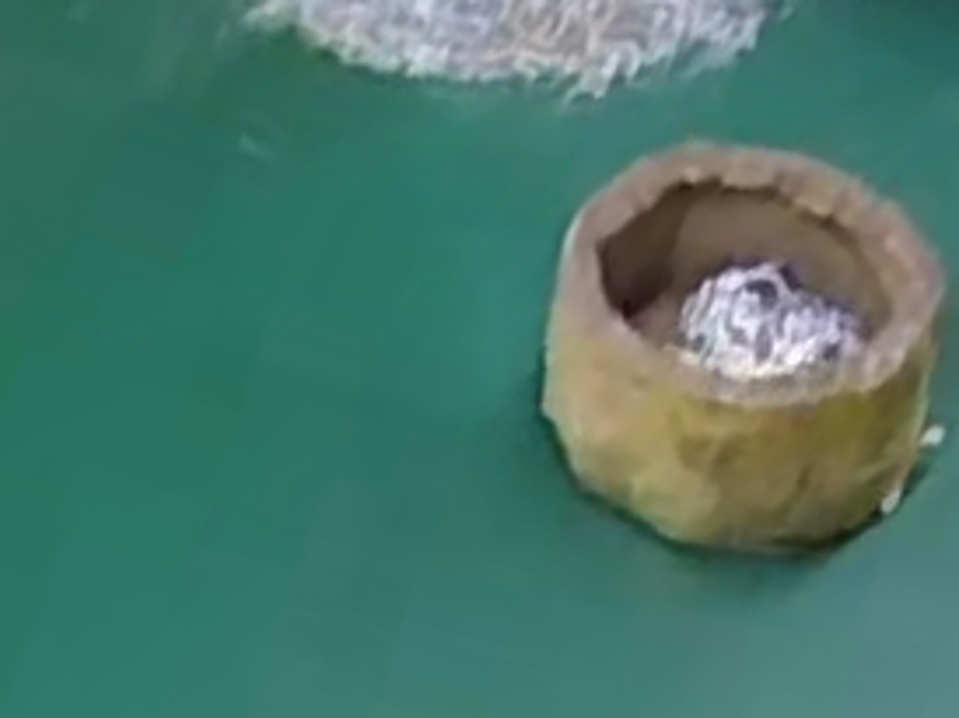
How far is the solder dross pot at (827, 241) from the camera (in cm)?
49.8
